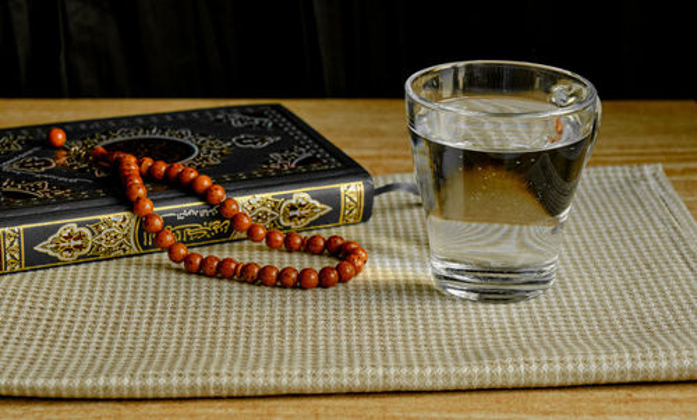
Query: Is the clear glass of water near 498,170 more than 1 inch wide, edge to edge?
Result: Yes
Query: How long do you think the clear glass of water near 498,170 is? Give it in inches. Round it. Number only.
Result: 4
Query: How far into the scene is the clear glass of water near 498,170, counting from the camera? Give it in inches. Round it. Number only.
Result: 21
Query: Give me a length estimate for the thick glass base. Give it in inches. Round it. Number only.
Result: 2
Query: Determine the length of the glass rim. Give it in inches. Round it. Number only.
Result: 3
